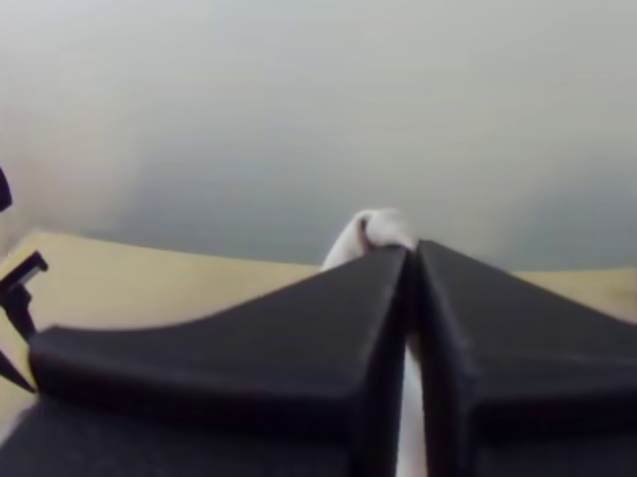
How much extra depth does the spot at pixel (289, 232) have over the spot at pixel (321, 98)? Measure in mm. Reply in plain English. The camera's distance to the spot at pixel (289, 232) is greater than its distance to the spot at pixel (321, 98) by 149 millimeters.
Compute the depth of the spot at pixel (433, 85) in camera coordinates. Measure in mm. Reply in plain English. From where the picture was taken, the spot at pixel (433, 85) is about 582 millimeters away.
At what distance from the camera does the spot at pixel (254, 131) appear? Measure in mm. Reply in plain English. The spot at pixel (254, 131) sits 722 millimeters from the camera.
